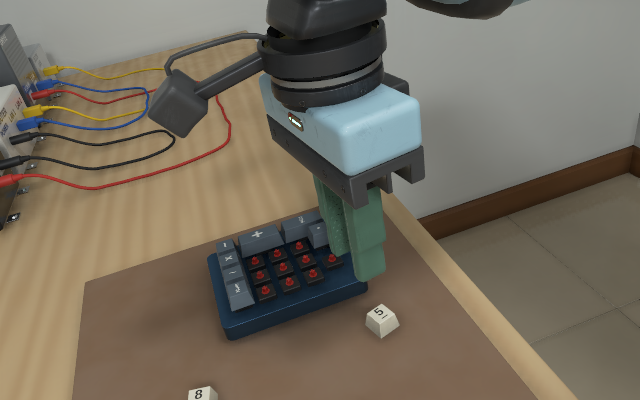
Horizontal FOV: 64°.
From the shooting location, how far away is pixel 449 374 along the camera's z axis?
325 mm

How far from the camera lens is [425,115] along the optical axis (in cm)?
145.3

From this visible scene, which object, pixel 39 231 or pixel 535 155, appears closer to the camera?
pixel 39 231

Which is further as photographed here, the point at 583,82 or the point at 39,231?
the point at 583,82

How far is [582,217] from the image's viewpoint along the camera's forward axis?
165.7 cm

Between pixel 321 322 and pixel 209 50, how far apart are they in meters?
0.835

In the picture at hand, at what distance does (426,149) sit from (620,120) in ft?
2.343

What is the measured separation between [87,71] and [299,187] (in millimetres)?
764

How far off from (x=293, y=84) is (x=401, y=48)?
1.138 metres

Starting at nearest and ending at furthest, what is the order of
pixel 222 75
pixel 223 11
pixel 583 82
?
pixel 222 75, pixel 223 11, pixel 583 82

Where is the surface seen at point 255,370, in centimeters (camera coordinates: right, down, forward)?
(-4.4, 11.7, 35.4)

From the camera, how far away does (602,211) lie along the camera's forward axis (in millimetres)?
1665

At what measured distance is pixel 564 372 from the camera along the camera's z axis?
1.212 m

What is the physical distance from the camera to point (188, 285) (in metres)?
0.441

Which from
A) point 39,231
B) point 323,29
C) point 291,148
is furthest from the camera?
point 39,231

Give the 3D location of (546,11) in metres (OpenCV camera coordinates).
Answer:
(0.621, -0.517, 1.410)

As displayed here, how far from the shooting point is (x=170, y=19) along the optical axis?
3.696 feet

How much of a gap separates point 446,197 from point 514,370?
4.367 feet

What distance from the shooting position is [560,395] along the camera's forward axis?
0.310m

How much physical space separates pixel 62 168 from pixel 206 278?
1.250 ft

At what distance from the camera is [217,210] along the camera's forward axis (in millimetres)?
549

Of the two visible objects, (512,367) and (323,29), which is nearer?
(323,29)

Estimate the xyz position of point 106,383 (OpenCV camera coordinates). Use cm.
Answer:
(-15.2, 13.1, 36.6)
